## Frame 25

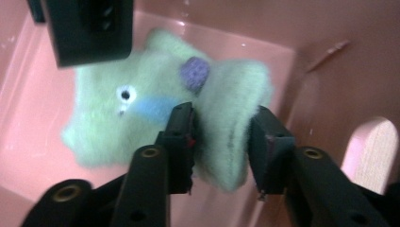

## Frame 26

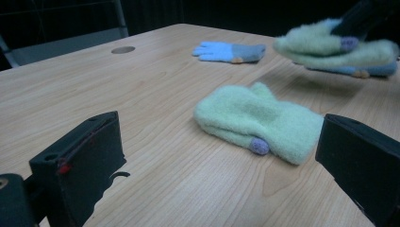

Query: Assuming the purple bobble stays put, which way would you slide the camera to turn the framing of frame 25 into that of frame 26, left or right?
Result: left
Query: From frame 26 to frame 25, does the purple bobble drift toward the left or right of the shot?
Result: left
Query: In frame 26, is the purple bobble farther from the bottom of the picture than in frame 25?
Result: no
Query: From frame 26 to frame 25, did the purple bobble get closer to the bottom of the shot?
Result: no
